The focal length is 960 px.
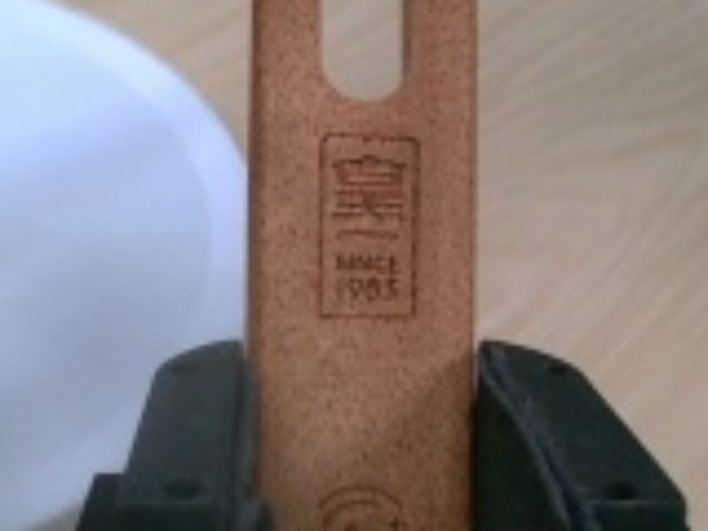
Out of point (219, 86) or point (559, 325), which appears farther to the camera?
point (219, 86)

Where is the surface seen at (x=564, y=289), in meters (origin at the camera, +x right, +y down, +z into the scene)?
(0.058, 0.007, 0.274)

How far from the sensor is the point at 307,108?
0.10 m

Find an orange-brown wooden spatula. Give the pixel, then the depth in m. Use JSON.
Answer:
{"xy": [360, 272], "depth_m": 0.095}

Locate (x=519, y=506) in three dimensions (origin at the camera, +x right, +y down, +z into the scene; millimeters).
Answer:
(14, 21, 83)

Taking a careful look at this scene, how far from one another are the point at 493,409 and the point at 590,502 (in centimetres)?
1.9

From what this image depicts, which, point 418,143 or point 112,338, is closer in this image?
point 418,143

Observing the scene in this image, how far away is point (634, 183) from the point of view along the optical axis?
1.045 ft

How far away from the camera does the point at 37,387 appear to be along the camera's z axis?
195 mm

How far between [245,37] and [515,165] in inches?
3.88

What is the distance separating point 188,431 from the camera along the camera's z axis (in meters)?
0.08

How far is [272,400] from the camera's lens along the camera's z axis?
91mm

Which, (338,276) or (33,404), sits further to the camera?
(33,404)

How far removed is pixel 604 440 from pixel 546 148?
0.25 meters

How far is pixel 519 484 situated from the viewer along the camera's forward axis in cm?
8.4

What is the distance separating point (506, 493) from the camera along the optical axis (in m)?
0.09

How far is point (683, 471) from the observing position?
237 mm

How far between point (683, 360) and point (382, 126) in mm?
192
